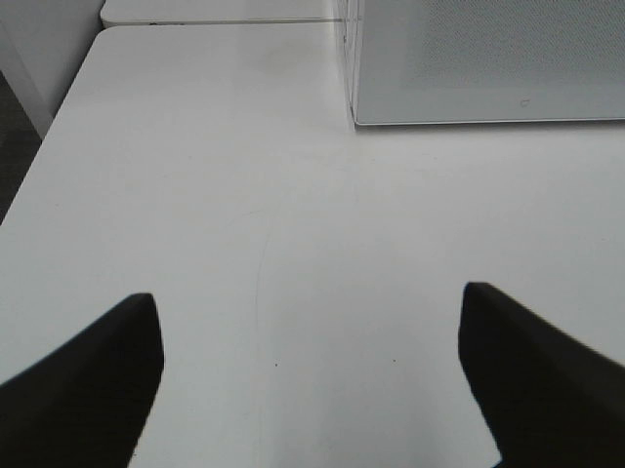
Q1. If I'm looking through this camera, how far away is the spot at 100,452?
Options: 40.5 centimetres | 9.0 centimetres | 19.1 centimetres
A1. 9.0 centimetres

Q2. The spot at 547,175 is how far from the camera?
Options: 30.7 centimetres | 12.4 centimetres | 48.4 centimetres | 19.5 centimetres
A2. 48.4 centimetres

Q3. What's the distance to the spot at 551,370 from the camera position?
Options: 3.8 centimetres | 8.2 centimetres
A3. 8.2 centimetres

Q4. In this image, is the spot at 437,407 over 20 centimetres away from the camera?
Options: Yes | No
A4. Yes

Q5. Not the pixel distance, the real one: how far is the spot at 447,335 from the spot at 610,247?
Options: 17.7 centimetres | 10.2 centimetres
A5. 17.7 centimetres

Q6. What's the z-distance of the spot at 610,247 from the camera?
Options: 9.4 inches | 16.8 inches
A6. 16.8 inches

